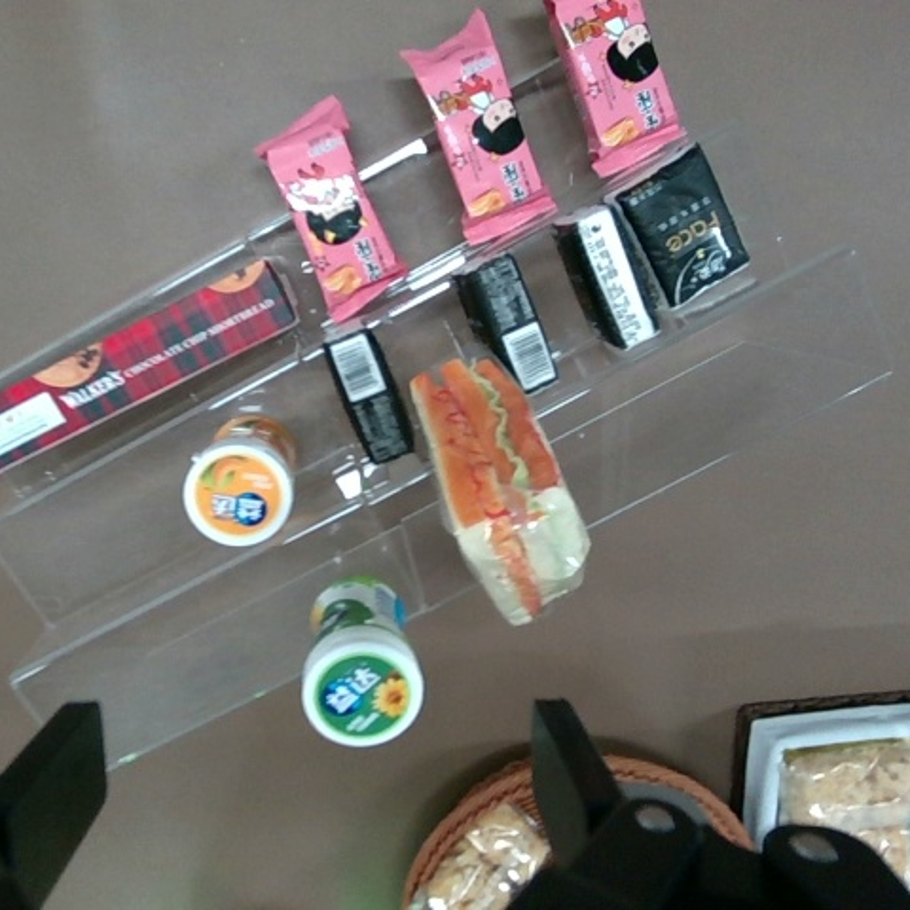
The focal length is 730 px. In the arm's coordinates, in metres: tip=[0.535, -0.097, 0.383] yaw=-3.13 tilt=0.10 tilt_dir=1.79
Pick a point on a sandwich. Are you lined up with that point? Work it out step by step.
Sandwich: at (510, 510)
Where the gripper would land: (347, 408)
Gap right in the picture ≈ 0.069 m
Gap up in the picture ≈ -0.004 m
Picture right, in the arm's axes = (cos(yaw), sin(yaw)) = (cos(-3.13), sin(-3.13)) = (-1.000, -0.012)
Picture up, in the arm's axes = (-sin(yaw), cos(yaw)) = (0.012, -1.000)
Move = gap right * picture right + gap up * picture up = 0.069 * (-1.000, -0.012) + (-0.004) * (0.012, -1.000) = (-0.069, 0.003) m
New position = tip + move = (0.535, -0.097) + (-0.069, 0.003) = (0.466, -0.094) m
Length of the move = sqrt((-0.069)^2 + 0.003^2) = 0.069 m
Lined up (within 0.02 m)? 0.069 >= 0.02, so no
